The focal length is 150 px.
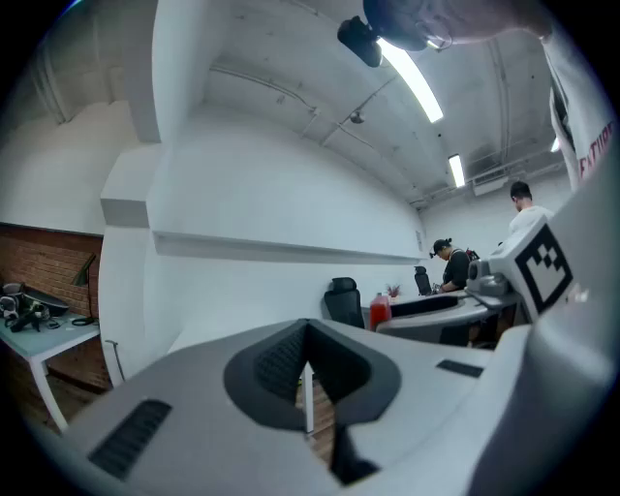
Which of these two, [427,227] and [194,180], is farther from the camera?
[427,227]

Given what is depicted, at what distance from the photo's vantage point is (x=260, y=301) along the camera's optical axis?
1.166m

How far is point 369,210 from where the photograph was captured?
2096mm

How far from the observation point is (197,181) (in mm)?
917

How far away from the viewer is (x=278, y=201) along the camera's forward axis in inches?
50.60

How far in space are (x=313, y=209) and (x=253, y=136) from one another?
1.039 m

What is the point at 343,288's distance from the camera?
60.19 inches

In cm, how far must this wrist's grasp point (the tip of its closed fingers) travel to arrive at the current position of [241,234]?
109.2

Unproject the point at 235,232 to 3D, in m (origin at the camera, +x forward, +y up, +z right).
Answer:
(1.031, 0.116, -0.561)

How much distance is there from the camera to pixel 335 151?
1.979m

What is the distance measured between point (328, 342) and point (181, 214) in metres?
1.225

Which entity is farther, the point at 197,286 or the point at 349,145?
the point at 349,145

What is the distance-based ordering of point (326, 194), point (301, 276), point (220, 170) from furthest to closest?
1. point (326, 194)
2. point (301, 276)
3. point (220, 170)

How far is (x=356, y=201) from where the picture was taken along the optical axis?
194.7 cm

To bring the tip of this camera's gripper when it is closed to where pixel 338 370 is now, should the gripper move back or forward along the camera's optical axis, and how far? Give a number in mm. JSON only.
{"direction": "back", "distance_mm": 40}

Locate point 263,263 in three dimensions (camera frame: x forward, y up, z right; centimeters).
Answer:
(124.3, -13.8, -41.3)

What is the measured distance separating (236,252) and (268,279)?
36.0 centimetres

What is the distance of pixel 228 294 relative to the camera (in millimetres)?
1040

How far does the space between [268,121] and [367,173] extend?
181.8 cm

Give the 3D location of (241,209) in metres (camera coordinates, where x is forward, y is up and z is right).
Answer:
(1.087, 0.309, -0.547)

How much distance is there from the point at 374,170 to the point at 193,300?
3115 millimetres

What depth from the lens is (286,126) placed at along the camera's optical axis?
60.81 inches

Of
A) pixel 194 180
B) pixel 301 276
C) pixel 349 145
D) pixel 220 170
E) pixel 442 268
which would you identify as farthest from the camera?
pixel 442 268

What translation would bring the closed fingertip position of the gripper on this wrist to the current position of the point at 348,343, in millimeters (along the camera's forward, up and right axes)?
(-39, 1, 13)

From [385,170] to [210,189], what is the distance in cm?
272.1

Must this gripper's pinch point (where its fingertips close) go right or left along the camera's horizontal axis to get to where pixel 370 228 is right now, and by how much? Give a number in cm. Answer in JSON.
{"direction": "right", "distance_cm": 85.9}

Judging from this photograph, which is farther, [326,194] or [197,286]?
[326,194]
